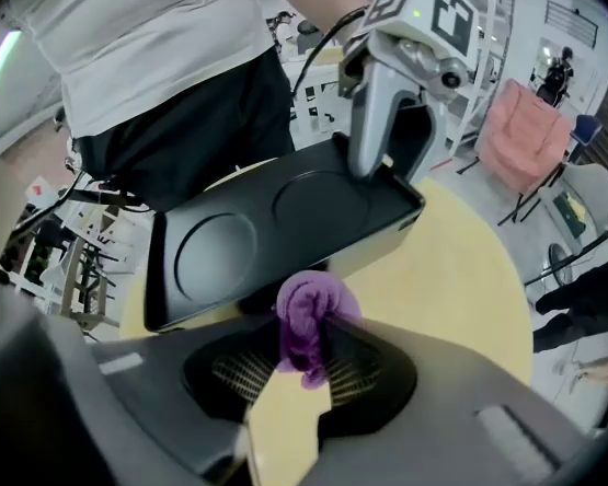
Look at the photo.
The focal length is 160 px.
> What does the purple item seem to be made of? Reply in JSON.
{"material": "fabric"}
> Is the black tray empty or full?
The black tray is empty.
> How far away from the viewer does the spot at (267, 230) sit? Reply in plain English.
About 12.8cm from the camera.
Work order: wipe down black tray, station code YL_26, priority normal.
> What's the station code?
The station code is YL_26.
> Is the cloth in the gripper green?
No, the cloth in the gripper is purple.
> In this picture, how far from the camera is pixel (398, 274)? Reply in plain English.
Somewhere near 16.9cm.
